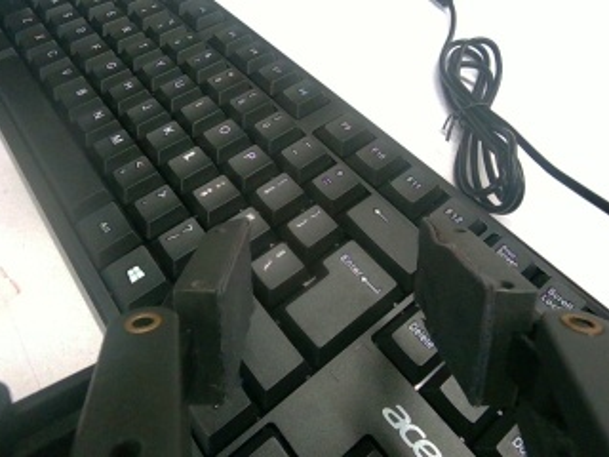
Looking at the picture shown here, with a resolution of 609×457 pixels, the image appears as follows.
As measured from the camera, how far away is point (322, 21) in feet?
0.834

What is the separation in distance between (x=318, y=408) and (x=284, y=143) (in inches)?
3.95

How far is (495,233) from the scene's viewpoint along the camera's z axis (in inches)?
5.67

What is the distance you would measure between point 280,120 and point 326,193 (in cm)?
4.2

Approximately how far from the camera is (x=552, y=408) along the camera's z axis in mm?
62

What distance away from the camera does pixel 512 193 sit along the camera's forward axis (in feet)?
0.520

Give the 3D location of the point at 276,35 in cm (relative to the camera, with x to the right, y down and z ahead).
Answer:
(-1.6, -11.5, 24.5)

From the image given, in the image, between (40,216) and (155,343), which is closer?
(155,343)

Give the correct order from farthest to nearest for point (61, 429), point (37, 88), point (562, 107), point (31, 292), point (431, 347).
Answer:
point (562, 107) → point (37, 88) → point (31, 292) → point (431, 347) → point (61, 429)

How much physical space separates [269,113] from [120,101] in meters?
0.066

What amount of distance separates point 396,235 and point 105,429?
0.110m

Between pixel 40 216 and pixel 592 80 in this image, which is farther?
pixel 592 80

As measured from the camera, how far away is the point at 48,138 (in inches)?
6.76

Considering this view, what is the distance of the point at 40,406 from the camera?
61 mm

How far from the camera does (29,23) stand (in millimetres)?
216

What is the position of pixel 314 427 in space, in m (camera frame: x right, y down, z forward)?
(0.003, 0.054, 0.113)

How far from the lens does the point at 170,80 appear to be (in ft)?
0.624
